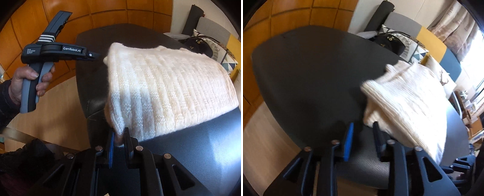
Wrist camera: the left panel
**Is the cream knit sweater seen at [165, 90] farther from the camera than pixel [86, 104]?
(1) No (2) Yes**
1

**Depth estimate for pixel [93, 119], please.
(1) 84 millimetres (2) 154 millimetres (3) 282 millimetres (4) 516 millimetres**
2

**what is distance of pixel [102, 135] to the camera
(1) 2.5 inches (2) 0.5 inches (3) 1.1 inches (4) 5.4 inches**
4

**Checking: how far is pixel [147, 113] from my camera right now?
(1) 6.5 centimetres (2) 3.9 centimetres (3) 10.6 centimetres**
3

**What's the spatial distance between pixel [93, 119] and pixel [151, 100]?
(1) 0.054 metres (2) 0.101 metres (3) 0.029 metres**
2

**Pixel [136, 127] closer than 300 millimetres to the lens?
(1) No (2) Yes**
2

